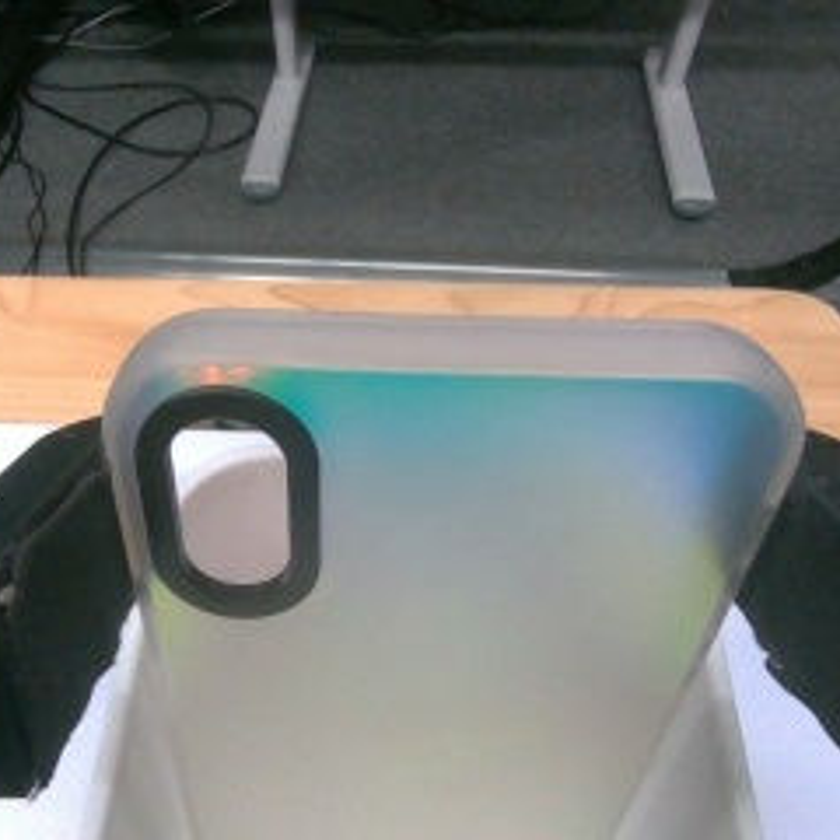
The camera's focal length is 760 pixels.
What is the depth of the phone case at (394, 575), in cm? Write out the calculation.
True size ≈ 6.5 cm
Endpoints: (134, 575), (740, 575)
Size in the image = 740 − 134 = 606 px
Depth = focal length × true size / size in the image = 760 × 6.5 / 606 = 8.2 cm
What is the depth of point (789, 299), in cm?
33.2
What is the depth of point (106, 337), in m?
0.32
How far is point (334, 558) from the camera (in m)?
0.08
